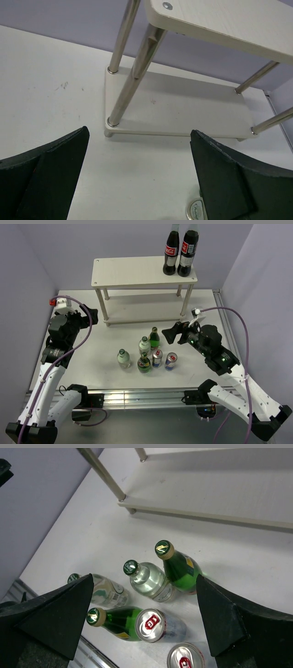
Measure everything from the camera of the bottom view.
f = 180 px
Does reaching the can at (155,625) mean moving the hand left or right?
right
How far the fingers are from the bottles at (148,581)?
approx. 18.1 centimeters
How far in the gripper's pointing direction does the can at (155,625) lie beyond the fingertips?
approx. 1.7 centimeters
